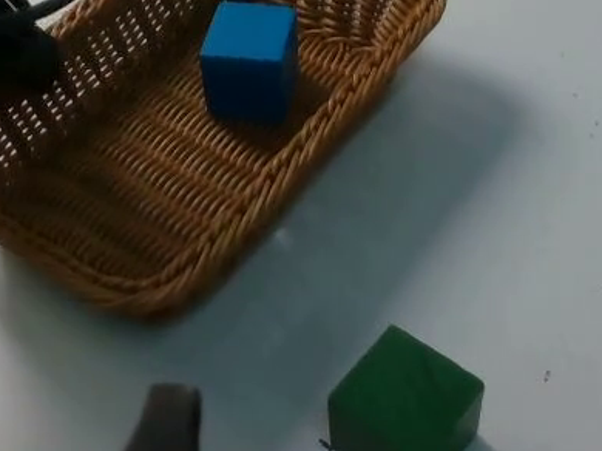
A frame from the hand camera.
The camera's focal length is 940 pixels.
With the camera unmoved, the horizontal direction the basket seen at (105, 176) must move in to be centred is right.
To sit at the horizontal centre of the frame, the green cube seen at (403, 411) should move left.
Since the blue cube seen at (249, 65) won't move, the basket seen at (105, 176) must go to the right in the image to meet it.
The way the basket seen at (105, 176) must go, vertically in the frame, to land at the green cube seen at (403, 411) is down.
